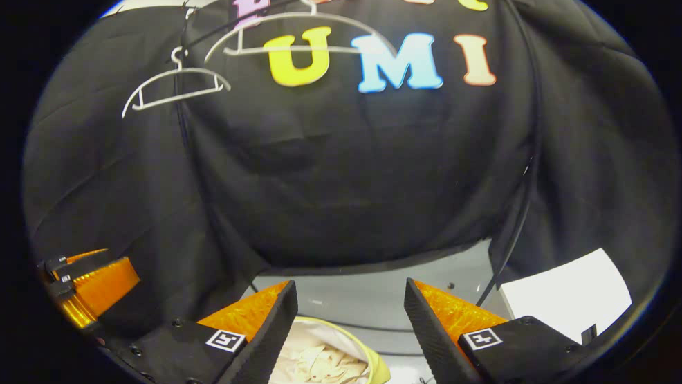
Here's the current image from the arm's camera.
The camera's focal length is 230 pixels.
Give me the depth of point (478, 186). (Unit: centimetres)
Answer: Around 100.7 centimetres.
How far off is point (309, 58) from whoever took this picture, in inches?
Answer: I'd say 30.2 inches.
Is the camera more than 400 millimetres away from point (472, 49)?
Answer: yes
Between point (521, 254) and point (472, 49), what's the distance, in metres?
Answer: About 1.214 metres.
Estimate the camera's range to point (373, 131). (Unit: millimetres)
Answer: I'd say 896 millimetres.
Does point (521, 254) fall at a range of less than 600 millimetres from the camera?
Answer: no
